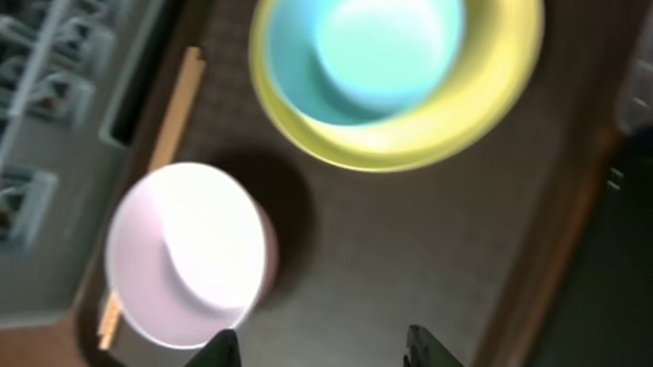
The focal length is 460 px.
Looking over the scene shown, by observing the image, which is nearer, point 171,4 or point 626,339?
point 626,339

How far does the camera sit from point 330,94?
31.9 cm

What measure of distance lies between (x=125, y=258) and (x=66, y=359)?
0.437ft

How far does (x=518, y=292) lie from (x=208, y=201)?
0.209 m

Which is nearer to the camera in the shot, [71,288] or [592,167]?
[592,167]

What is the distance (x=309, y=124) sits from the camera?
319mm

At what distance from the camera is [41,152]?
1.008 feet

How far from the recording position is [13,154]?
0.955 ft

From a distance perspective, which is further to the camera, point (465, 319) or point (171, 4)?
point (171, 4)

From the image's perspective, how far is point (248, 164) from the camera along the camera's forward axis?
1.110 ft

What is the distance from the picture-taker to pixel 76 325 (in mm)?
366

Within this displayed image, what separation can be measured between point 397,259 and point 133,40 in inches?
9.75

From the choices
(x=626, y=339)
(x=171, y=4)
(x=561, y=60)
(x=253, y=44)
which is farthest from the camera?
(x=171, y=4)

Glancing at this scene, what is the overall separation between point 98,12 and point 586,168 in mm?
327

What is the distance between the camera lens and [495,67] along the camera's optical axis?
28.2 centimetres

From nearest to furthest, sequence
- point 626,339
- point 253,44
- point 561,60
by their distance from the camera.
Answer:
point 626,339, point 561,60, point 253,44

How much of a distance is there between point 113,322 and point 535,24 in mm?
361

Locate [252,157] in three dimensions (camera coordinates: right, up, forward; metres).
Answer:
(-0.054, 0.019, 0.338)

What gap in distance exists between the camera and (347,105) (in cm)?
31.5

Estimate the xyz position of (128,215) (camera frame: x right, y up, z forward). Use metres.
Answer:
(-0.135, -0.022, 0.310)

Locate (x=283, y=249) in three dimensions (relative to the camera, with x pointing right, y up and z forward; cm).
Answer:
(-3.0, -4.6, 32.2)

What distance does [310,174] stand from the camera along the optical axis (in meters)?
0.323

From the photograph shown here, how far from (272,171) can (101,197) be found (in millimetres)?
145
